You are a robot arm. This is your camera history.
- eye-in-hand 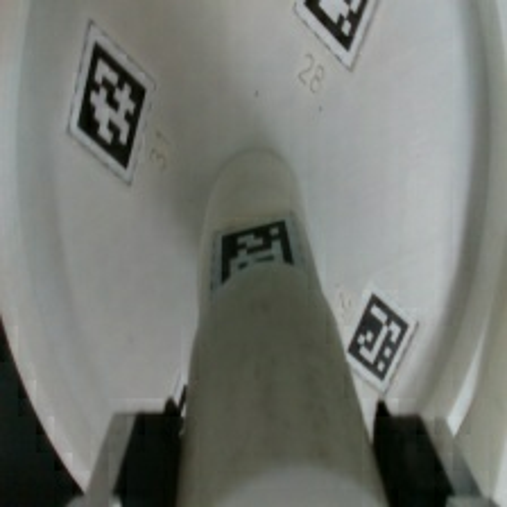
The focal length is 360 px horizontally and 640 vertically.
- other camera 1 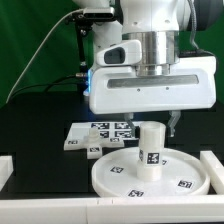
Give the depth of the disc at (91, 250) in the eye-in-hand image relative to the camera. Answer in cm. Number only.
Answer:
15.3
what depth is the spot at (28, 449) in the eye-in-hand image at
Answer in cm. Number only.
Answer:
17.8
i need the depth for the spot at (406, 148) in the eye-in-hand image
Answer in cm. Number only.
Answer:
14.6
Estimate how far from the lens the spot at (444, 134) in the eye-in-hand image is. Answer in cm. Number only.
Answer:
14.5
